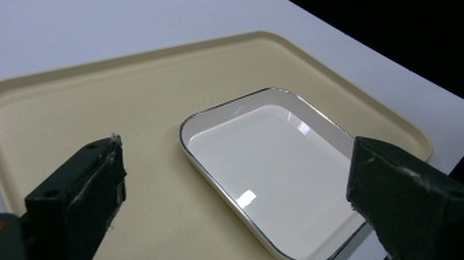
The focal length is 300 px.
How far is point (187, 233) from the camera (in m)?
0.20
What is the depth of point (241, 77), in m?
0.36
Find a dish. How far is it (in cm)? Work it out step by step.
Pixel: (273, 174)
Edges: (230, 102), (350, 238)
Size in pixels = √((350 − 230)² + (238 − 102)²) = 181 px
Real size ≈ 15.7 cm
Depth = focal length × real size ÷ size in pixels = 300 × 15.7 ÷ 181 = 26.0 cm
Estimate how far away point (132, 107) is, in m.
0.28
